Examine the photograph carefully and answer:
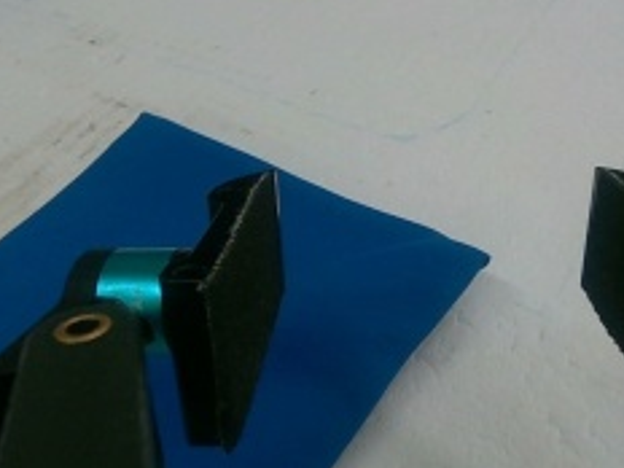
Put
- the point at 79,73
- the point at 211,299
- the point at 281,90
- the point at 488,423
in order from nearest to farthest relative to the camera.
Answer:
the point at 211,299 → the point at 488,423 → the point at 281,90 → the point at 79,73

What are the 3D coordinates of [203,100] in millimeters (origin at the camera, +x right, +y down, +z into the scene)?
(-54, -68, 302)

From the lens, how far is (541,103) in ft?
0.835

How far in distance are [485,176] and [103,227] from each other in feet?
0.514

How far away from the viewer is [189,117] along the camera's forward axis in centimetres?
29.5

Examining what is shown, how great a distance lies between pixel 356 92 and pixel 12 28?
0.803ft

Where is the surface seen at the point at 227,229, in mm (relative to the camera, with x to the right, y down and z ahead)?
(-12, -1, 89)

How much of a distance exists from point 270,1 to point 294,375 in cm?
25.0

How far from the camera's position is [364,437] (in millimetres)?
177

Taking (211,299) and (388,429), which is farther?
(388,429)

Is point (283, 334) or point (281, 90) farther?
point (281, 90)

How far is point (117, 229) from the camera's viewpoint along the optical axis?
0.244 metres

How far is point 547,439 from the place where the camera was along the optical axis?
0.165 metres

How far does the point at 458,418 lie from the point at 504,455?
17 millimetres

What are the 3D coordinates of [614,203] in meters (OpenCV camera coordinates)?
(0.050, -0.005, 0.091)

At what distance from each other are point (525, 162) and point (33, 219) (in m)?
0.209

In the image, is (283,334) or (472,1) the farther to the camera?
(472,1)

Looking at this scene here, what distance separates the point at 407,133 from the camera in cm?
25.8

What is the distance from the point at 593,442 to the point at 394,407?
2.31 inches

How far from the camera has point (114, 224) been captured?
0.246 meters

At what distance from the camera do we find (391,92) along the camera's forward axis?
0.914 feet

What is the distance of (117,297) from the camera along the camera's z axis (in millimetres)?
83

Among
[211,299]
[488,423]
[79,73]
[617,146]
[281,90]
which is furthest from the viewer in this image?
[79,73]
